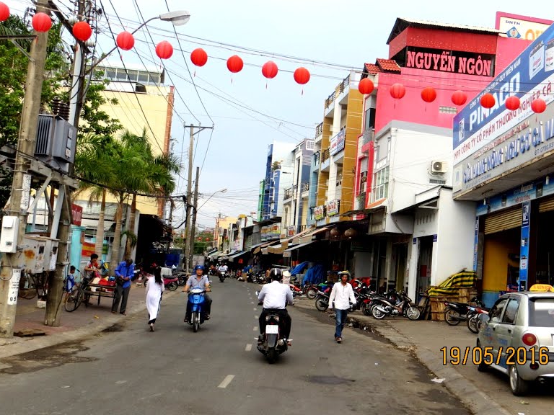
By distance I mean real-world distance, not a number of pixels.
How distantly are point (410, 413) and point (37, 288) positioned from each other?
16873 millimetres

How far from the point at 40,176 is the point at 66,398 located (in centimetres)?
785

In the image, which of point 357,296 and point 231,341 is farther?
point 357,296

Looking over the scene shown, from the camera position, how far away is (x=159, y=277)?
1747 centimetres

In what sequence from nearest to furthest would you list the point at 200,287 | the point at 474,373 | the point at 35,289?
the point at 474,373
the point at 200,287
the point at 35,289

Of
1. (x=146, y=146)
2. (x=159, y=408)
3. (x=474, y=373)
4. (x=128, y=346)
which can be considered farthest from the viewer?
(x=146, y=146)

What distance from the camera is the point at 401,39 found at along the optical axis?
38.3 m

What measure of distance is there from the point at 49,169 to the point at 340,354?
796 cm

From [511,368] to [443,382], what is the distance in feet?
5.76

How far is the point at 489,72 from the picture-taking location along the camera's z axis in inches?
1490

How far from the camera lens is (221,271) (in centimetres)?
5731

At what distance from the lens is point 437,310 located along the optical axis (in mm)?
23766

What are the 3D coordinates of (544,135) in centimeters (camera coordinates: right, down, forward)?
(676, -183, 1564)

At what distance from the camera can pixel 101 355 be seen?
474 inches

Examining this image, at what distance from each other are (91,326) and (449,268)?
47.4 feet

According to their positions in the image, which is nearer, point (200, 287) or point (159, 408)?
point (159, 408)

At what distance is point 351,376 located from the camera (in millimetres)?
11023

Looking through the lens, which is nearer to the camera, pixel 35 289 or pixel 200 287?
pixel 200 287

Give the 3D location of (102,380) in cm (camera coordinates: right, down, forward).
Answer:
(-256, 254, 924)

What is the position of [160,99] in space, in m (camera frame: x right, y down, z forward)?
(-9.94, -9.27, 53.72)

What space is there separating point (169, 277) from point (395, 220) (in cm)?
1351

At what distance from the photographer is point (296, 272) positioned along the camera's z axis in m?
48.9

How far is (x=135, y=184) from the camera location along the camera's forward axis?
33.7 metres
